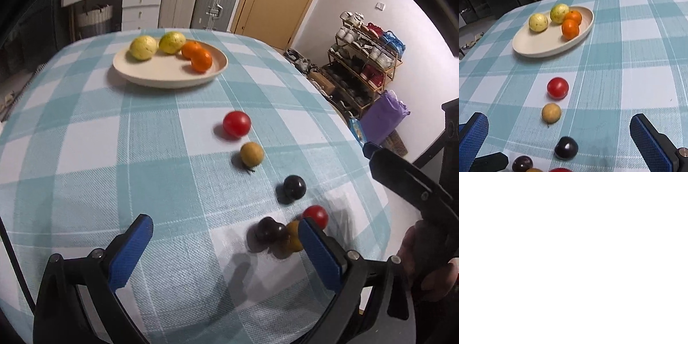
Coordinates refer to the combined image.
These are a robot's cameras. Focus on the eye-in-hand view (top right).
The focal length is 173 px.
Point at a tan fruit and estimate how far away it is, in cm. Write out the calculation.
Location: (551, 112)
Edge pixels: (542, 109), (560, 118)
Span in the image = √((560 - 542)² + (118 - 109)²) = 20 px
Physical span ≈ 2.6 cm
Depth = focal length × physical span / span in the image = 173 × 2.6 / 20 = 22.5 cm
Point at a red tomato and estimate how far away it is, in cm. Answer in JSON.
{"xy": [557, 88], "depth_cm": 24.0}
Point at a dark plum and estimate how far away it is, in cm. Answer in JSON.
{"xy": [566, 148], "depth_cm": 17.2}
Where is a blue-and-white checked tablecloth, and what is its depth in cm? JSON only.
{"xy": [649, 70], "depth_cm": 23.1}
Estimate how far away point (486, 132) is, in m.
0.104
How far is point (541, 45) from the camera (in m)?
0.381
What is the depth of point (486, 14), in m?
2.542
